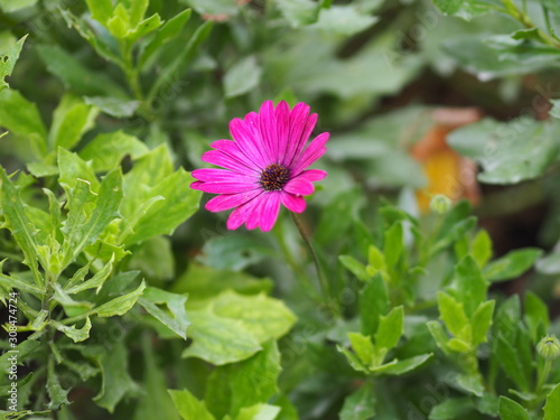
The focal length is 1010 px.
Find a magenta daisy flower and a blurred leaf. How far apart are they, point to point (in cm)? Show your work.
Magenta daisy flower: at (263, 166), depth ≈ 40.1 cm
Blurred leaf: at (217, 282), depth ≈ 49.8 cm
Offset in the image plane ≈ 5.8 cm
Depth offset = 49.8 − 40.1 = 9.7 cm
Distance = √(offset in the image plane² + depth offset²) = √(5.8² + 9.7²) = 11.3 cm
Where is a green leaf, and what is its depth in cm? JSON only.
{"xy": [91, 217], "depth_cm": 38.7}
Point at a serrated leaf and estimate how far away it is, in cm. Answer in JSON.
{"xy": [114, 378], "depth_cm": 43.5}
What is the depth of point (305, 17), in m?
0.465
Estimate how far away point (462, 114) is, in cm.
72.0
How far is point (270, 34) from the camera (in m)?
0.533
